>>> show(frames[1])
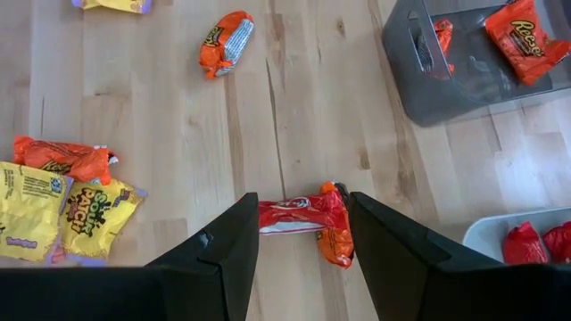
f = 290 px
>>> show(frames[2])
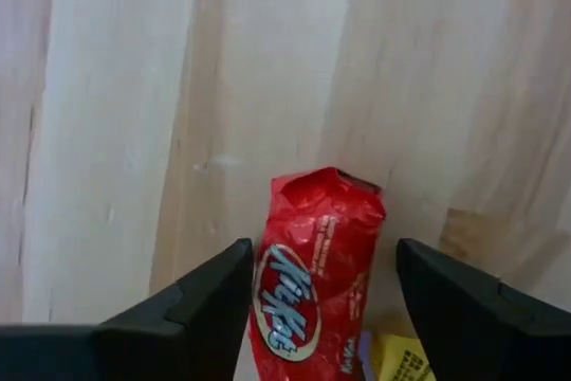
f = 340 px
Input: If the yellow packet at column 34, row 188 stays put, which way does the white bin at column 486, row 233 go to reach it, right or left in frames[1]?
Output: left
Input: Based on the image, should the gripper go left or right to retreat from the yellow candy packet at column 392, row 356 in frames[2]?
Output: left
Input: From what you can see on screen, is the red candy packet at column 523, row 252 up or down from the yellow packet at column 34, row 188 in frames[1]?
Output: down
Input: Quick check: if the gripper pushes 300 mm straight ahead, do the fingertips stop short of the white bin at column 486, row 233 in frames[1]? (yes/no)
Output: no
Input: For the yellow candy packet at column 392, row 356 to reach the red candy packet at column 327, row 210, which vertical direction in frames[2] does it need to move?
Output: up
